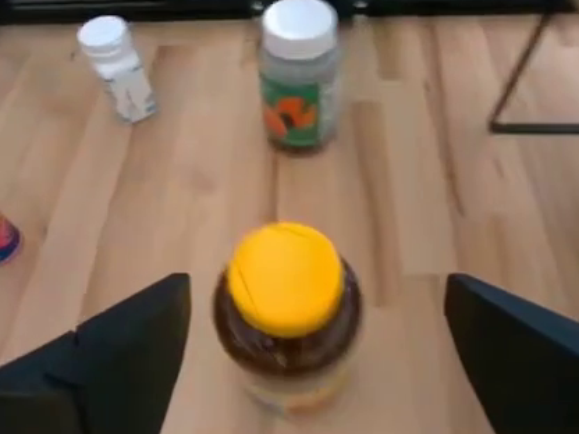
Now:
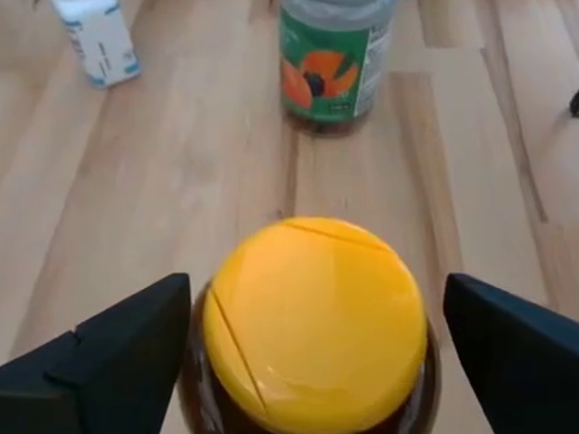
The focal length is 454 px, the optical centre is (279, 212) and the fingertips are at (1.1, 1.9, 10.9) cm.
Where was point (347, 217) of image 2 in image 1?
[310, 221]
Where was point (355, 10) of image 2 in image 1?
[311, 70]
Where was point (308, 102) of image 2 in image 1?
[283, 132]
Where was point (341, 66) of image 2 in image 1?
[304, 107]
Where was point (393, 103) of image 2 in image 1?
[352, 127]
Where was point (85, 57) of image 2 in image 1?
[117, 103]
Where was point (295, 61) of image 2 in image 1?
[272, 105]
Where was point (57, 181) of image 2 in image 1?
[100, 197]
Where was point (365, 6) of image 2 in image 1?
[317, 66]
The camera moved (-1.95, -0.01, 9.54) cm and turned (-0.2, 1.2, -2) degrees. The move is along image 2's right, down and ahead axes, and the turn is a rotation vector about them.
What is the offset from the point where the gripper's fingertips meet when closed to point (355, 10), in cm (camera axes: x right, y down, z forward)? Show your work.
Same point in image 1: (311, 70)
Lens distortion: small
With the camera's turn undone = (311, 70) rotated by (0.2, -1.2, 2) degrees = (306, 69)
Disparity in y = 69 - 10 = 59 px
Pixels from centre = 69 - 212 = -143 px
Depth = (focal length * move down - pixels from centre * move ahead) / disparity = (454 * (-0.01) - (-143) * 9.54) / 59 = (-4.54 - (-1364.22)) / 59 = 1359.68 / 59 = 23.0 cm
Right of the camera = (x - centre x) * depth / focal length = (355 - 279) * 23.0 / 454 = 3.9 cm
Down from the camera = (y - centre y) * depth / focal length = (10 - 212) * 23.0 / 454 = -10.2 cm
Offset = (right, down, depth) - fingertips = (3.9, -10.2, 23.0) - (1.1, 1.9, 10.9) = (2.8, -12.1, 12.1) cm
Between the fingers? no
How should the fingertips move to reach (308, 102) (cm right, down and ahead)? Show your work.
Same point in image 1: (283, 132)
Lens distortion: small
With the camera's turn undone = (283, 132) rotated by (0.2, -1.2, 2) degrees = (276, 130)
Disparity in x = 276 - 308 = -32 px
Pixels from centre = 276 - 279 = -3 px
Depth = (focal length * move right - pixels from centre * move ahead) / disparity = (454 * (-1.95) - (-3) * 9.54) / (-32) = (-885.3 - (-28.62)) / (-32) = -856.68 / (-32) = 26.8 cm
Right of the camera = (x - centre x) * depth / focal length = (308 - 279) * 26.8 / 454 = 1.7 cm
Down from the camera = (y - centre y) * depth / focal length = (102 - 212) * 26.8 / 454 = -6.5 cm
Offset = (right, down, depth) - fingertips = (1.7, -6.5, 26.8) - (1.1, 1.9, 10.9) = (0.6, -8.4, 15.9) cm
Between the fingers? no
